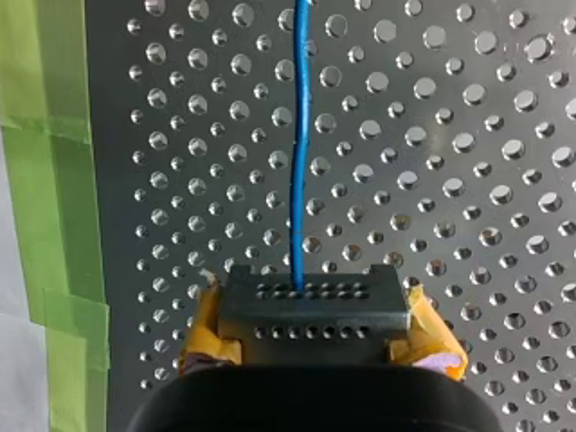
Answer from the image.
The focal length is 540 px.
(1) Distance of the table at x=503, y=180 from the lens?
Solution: 23.1cm
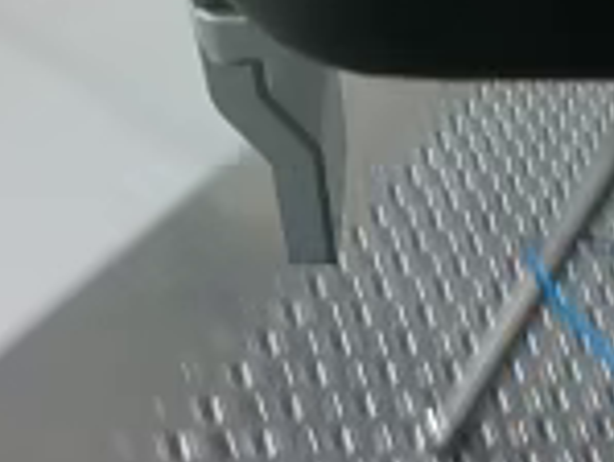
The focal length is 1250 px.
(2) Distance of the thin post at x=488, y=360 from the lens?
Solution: 41.6cm
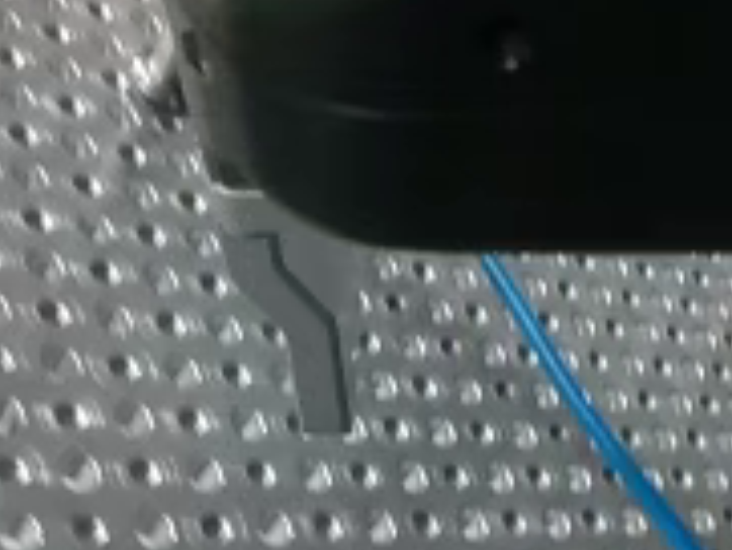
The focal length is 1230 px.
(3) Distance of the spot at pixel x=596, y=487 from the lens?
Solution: 34.3cm
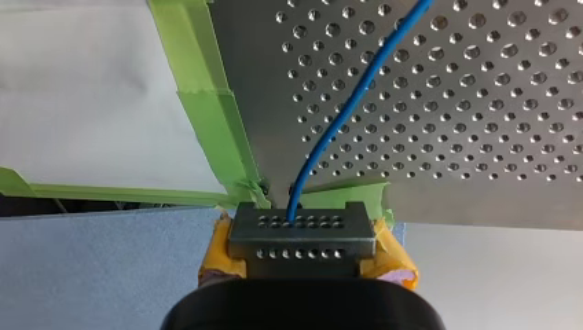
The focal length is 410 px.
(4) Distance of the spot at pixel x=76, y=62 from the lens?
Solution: 31.5cm
